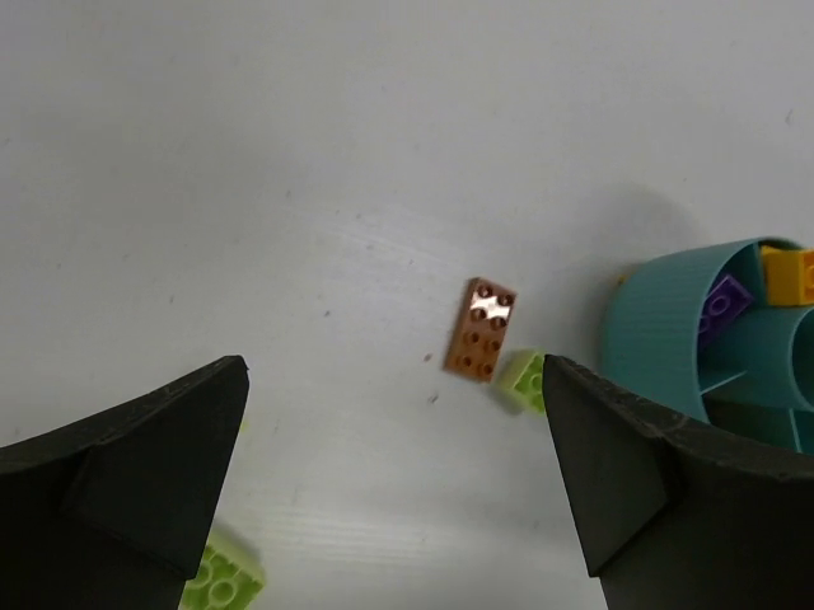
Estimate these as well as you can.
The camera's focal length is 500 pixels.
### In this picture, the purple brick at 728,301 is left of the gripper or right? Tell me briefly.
Right, judging by the image.

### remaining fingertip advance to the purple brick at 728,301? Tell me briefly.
Roughly 11.2 centimetres.

